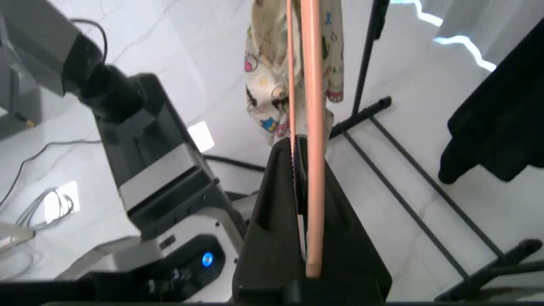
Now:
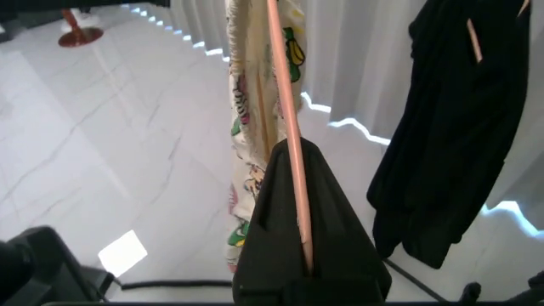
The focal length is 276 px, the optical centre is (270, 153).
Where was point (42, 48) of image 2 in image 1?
out of view
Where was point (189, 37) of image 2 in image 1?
out of view
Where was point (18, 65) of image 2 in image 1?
out of view
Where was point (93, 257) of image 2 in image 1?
hidden
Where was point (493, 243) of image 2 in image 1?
out of view
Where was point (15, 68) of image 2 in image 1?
out of view
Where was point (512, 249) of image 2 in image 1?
out of view
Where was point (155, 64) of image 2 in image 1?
out of view
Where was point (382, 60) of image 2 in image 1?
out of view
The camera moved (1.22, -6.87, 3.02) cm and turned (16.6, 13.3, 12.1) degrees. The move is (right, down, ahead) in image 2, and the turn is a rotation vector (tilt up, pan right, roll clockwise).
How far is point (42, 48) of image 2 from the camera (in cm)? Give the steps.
Same point in image 1: out of view, so can't triangulate
Depth by eye ≈ 248.3 cm
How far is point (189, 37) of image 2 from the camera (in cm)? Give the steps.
Same point in image 1: out of view, so can't triangulate
Depth by eye ≈ 237.4 cm
